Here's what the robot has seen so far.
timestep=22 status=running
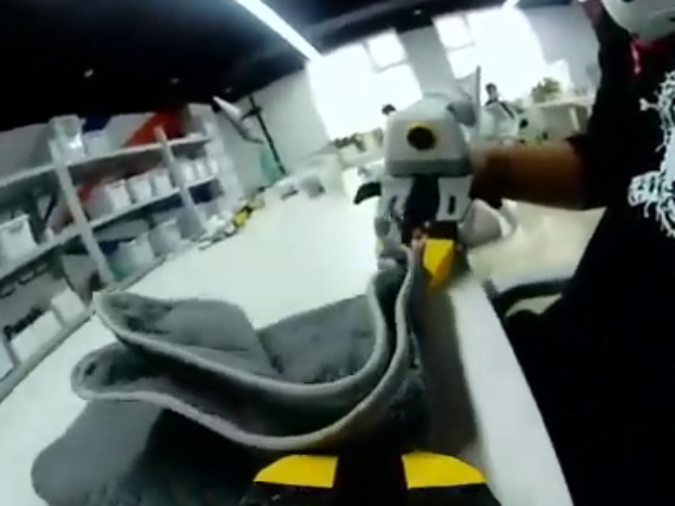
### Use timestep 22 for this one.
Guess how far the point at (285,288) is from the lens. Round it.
Its depth is about 0.4 m.

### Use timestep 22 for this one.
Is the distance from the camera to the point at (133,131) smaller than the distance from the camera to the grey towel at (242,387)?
No

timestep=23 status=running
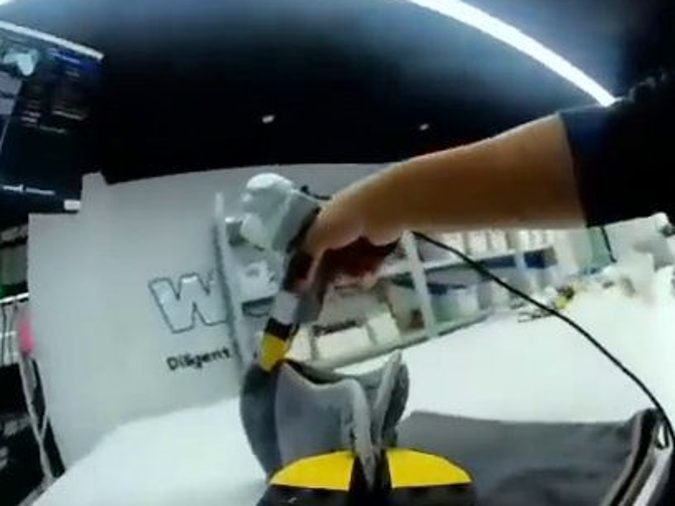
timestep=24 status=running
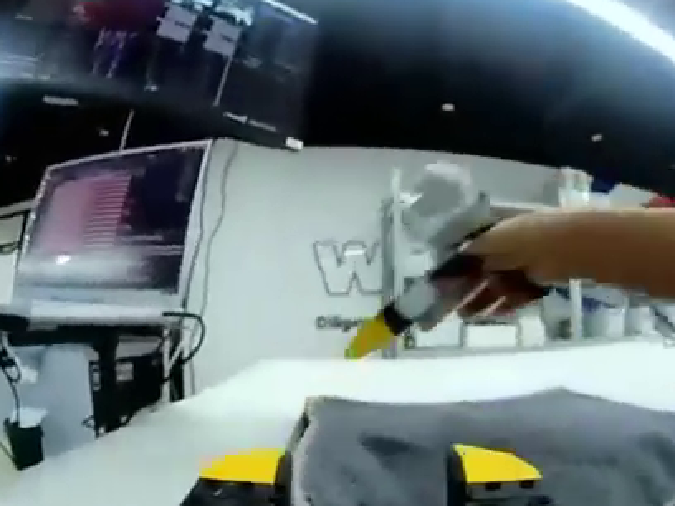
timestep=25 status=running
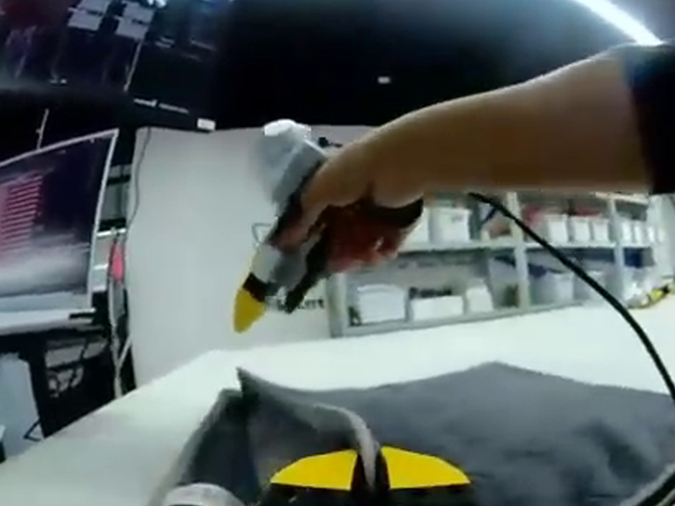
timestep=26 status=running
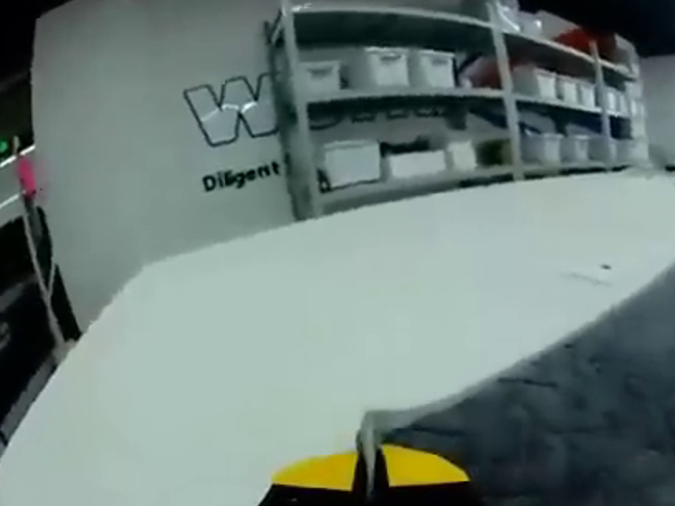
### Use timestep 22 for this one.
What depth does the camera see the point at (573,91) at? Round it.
I'd say 4.0 m.

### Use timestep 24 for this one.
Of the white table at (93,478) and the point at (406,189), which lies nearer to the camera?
Looks like the white table at (93,478).

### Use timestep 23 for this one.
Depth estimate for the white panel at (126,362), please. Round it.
Depth: 2.3 m.

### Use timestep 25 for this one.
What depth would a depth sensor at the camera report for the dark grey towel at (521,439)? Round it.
The depth is 0.2 m.

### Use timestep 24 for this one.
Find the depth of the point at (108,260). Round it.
I'd say 0.4 m.

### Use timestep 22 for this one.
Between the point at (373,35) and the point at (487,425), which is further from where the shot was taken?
The point at (373,35) is the farther one.

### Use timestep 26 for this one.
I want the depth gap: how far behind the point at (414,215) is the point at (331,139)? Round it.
Around 1.9 m, I think.

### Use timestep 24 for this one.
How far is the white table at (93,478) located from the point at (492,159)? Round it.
My estimate is 3.8 m.

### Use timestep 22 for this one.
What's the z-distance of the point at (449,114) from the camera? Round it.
Close to 0.3 m.

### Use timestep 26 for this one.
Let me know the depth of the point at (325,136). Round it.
Its depth is about 2.4 m.

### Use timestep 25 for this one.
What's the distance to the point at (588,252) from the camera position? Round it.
The point at (588,252) sits about 3.5 m away.

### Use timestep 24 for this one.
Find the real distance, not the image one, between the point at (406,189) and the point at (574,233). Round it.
3.1 m or so.

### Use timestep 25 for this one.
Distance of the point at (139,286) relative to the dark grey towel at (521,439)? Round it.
Close to 3.0 m.

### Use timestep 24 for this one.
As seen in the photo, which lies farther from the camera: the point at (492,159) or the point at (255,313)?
That would be the point at (492,159).

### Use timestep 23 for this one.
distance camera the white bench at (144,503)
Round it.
The camera is 0.3 m from the white bench at (144,503).

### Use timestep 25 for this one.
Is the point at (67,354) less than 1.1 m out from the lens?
No

